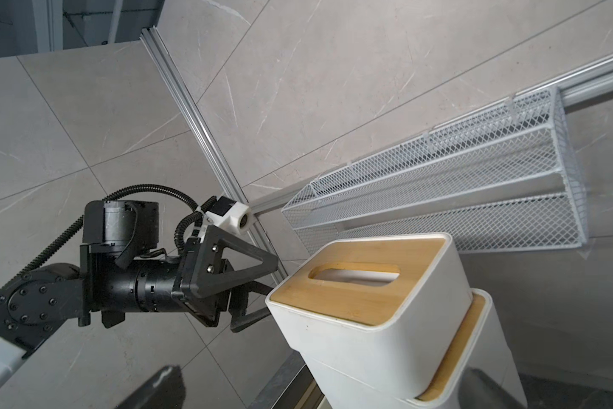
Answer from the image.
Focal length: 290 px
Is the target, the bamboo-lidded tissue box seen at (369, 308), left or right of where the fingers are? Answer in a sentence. The lateral correction needed for the bamboo-lidded tissue box seen at (369, 308) is to the right.
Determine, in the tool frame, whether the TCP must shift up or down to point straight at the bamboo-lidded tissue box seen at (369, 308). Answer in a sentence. To aim directly at the bamboo-lidded tissue box seen at (369, 308), the end effector must shift, in its own frame, down.
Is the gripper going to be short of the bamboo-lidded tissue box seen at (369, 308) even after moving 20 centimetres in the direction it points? No.
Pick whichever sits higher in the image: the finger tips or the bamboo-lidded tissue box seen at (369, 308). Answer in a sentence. The bamboo-lidded tissue box seen at (369, 308) is higher in the image.
